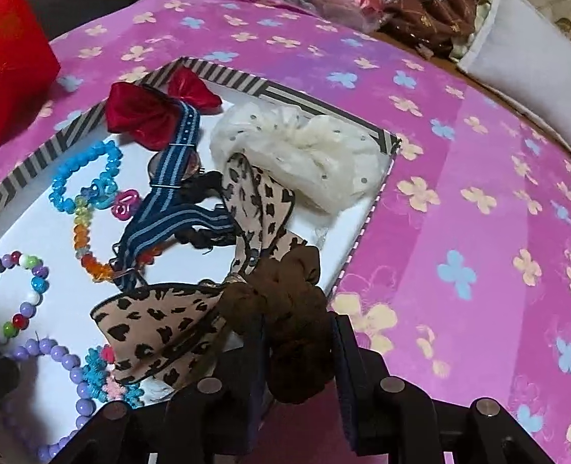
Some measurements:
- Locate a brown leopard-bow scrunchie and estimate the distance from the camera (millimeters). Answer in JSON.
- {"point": [288, 312], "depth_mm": 114}
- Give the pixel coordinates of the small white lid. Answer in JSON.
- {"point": null}
